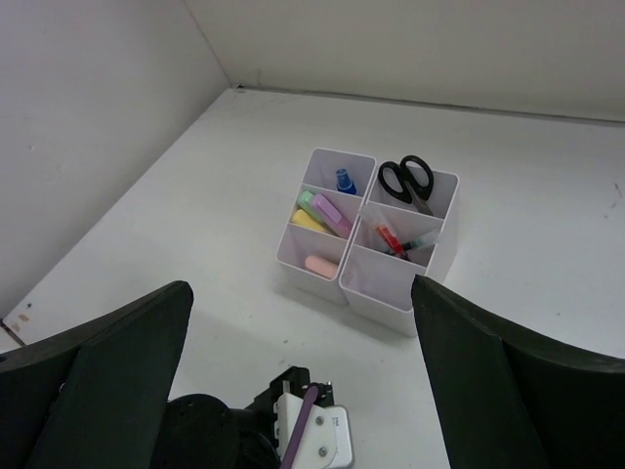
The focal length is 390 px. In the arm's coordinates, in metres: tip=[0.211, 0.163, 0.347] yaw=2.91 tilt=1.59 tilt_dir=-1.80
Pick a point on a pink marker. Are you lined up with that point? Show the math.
Pink marker: pixel (335, 220)
Where the gripper would land, going straight down: (405, 458)
Gap right in the picture ≈ -0.038 m
Gap up in the picture ≈ 0.259 m
Picture right, in the arm's axes = (cos(yaw), sin(yaw)) = (cos(2.91), sin(2.91)) = (-0.973, 0.230)
Picture up, in the arm's axes = (-sin(yaw), cos(yaw)) = (-0.230, -0.973)
Move = gap right × picture right + gap up × picture up = -0.038 × (-0.973, 0.230) + 0.259 × (-0.230, -0.973) = (-0.023, -0.261) m
Goal = tip + move = (0.211, 0.163) + (-0.023, -0.261) = (0.188, -0.098) m
Distance to move = √((-0.023)² + (-0.261)²) = 0.262 m
Lined up (within 0.02 m)? 0.262 ≥ 0.02, so no
